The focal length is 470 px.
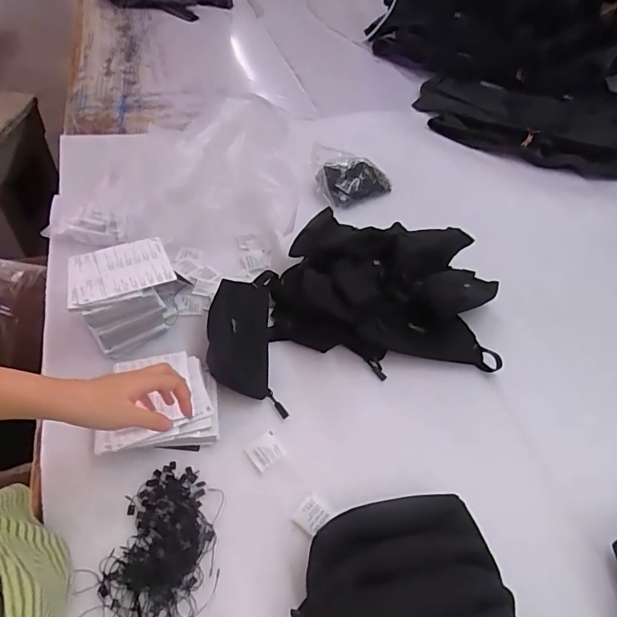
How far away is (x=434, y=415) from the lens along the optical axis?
636mm

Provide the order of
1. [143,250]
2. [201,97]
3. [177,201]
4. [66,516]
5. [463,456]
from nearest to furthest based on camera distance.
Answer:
[66,516]
[463,456]
[143,250]
[177,201]
[201,97]

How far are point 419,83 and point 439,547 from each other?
131.7cm

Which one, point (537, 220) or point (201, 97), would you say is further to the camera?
point (201, 97)

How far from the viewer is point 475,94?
1147 mm

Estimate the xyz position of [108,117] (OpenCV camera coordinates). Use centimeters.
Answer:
(-47.7, -45.6, 113.0)

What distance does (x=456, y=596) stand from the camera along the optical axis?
42.5cm

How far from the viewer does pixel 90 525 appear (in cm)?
50.9

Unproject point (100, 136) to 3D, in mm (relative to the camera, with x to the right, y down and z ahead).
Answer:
(-462, -381, 1049)

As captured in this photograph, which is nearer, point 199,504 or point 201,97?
point 199,504

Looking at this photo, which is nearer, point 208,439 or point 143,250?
point 208,439

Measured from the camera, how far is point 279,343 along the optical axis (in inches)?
27.42

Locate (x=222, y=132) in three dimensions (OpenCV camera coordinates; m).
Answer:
(-0.145, -0.296, 0.794)

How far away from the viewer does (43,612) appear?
0.367m

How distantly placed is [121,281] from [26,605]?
0.373 meters

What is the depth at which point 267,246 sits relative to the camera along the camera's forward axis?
83.3 centimetres

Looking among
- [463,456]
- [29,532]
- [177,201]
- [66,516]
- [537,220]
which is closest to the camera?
[29,532]

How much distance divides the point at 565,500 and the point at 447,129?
830mm

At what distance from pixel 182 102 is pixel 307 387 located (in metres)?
0.856

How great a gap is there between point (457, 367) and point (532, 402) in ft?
0.359

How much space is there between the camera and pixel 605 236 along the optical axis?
0.867 m

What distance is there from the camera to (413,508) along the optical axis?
0.513 m

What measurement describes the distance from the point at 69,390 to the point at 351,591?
12.48 inches
